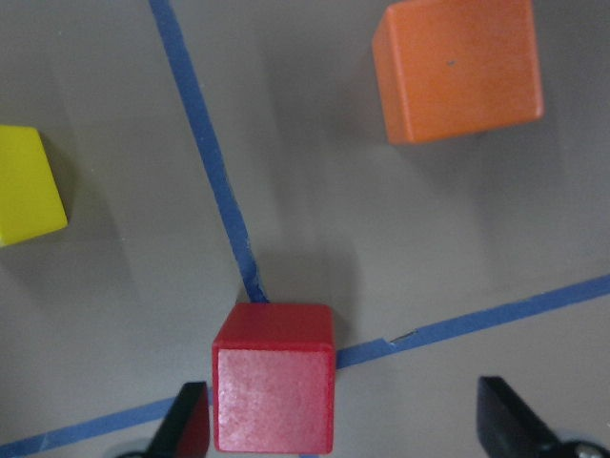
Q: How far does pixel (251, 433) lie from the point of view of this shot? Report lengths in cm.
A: It's about 18.0 centimetres away.
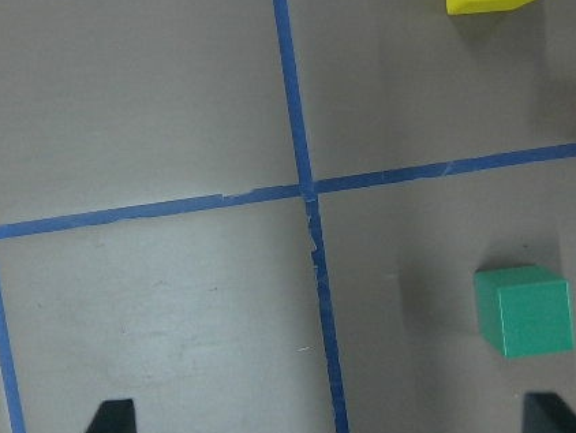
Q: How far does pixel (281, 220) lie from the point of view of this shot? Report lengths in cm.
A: It's about 46.5 centimetres away.
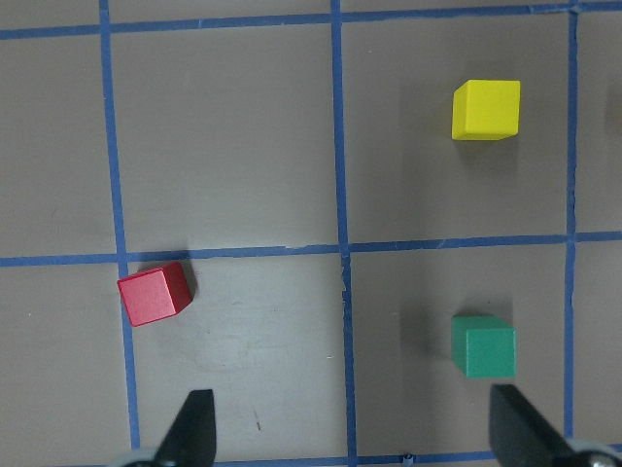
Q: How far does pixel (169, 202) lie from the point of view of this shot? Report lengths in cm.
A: It's about 48.1 centimetres away.
